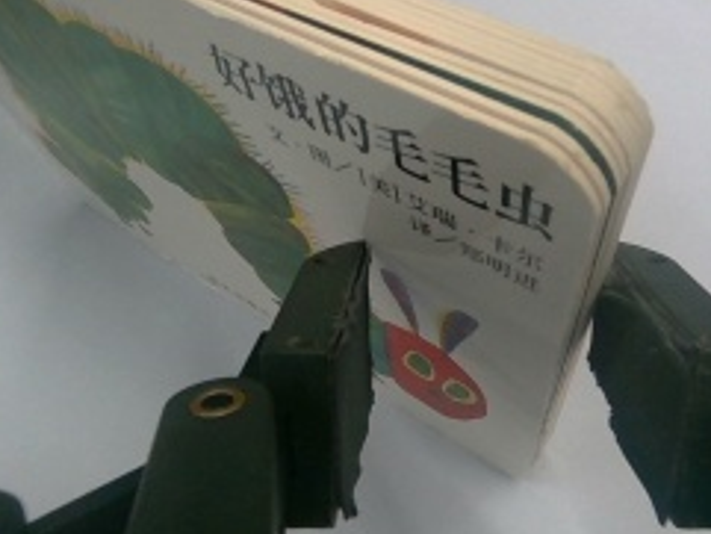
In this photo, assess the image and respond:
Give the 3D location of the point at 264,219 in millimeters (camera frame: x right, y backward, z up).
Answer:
(-18, -134, 10)

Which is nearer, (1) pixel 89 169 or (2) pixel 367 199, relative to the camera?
(2) pixel 367 199

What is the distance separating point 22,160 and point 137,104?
15.2cm

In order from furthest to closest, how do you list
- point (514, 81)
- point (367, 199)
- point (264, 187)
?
point (264, 187), point (367, 199), point (514, 81)

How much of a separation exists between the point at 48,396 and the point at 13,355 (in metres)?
0.021

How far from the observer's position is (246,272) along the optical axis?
7.12 inches

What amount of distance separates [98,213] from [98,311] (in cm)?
4.1

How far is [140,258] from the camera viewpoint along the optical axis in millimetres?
222

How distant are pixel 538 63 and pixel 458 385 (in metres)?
0.083

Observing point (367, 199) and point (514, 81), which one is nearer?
point (514, 81)

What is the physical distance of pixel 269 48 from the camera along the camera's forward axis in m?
0.078

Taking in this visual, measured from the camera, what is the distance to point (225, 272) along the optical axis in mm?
192

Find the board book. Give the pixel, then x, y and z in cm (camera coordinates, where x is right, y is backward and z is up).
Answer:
[393,181], at (0.5, -8.2, 1.1)

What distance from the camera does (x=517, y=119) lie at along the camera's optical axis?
0.207ft

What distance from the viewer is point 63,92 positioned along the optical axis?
165 millimetres

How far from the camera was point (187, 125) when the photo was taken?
116 mm

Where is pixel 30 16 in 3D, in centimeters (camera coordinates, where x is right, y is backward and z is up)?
(-6.2, -12.9, 4.8)

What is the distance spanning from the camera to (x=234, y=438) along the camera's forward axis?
6.6 cm
